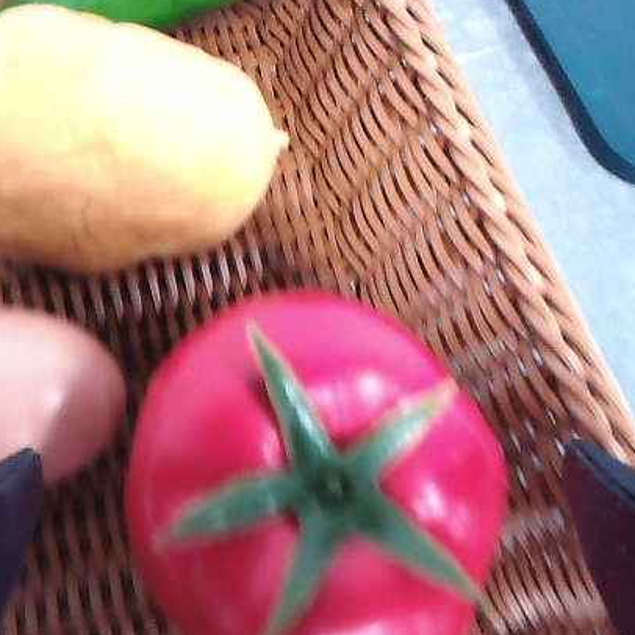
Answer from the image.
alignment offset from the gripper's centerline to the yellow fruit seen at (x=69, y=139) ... Left 5.5 centimetres, up 4.7 centimetres
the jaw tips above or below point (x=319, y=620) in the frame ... Above
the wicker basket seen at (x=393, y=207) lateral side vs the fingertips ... Right
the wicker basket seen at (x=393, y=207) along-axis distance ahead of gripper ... 9.0 centimetres
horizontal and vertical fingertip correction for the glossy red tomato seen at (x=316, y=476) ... Right 0.1 centimetres, down 0.5 centimetres
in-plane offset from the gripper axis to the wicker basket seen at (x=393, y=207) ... Right 2.4 centimetres, up 2.4 centimetres
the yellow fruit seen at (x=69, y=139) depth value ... 16.4 centimetres
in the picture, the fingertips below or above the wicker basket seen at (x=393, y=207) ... Below
